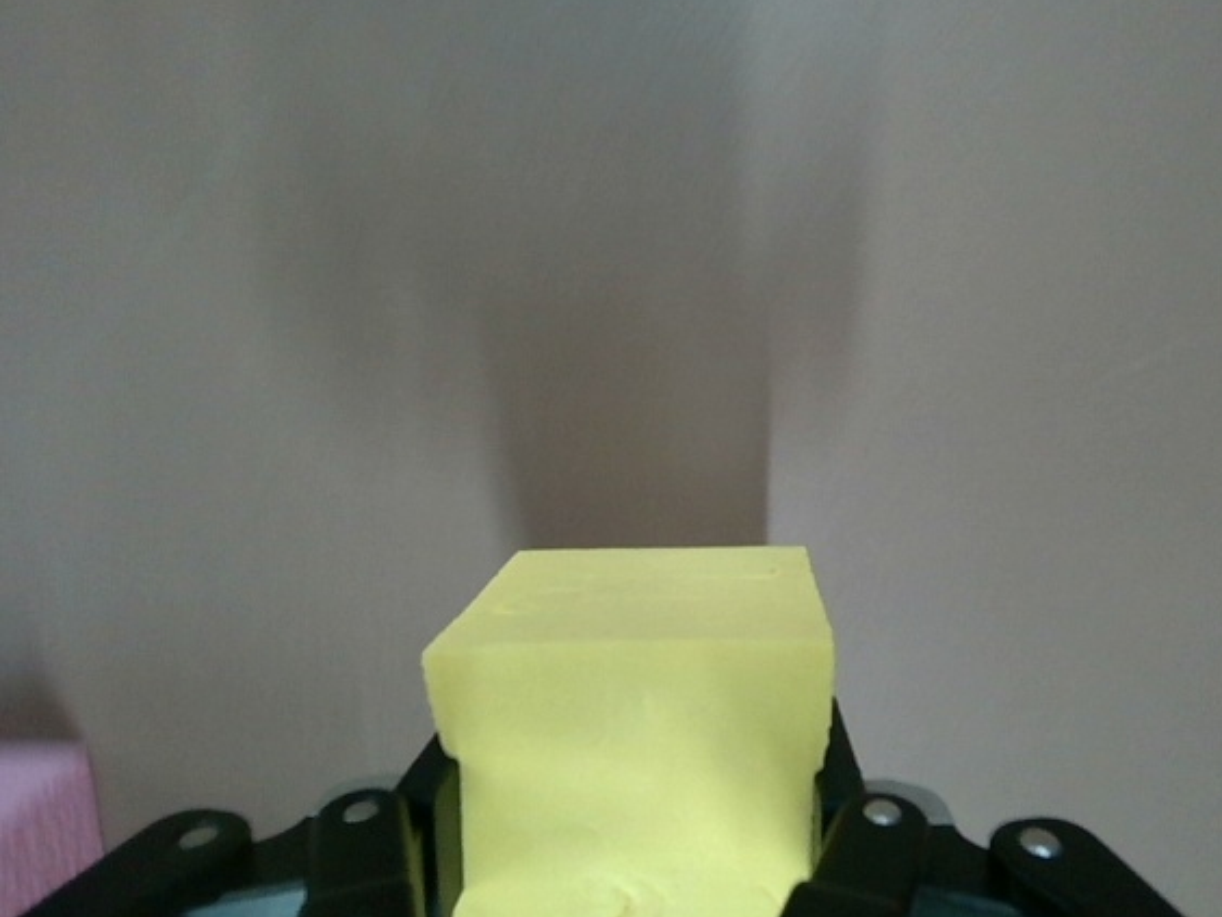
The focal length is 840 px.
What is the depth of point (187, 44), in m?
0.19
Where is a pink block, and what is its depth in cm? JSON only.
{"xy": [50, 829], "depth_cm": 21.7}
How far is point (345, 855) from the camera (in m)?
0.10
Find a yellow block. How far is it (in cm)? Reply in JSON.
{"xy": [633, 699], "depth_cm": 12.8}
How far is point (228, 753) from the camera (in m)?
0.23
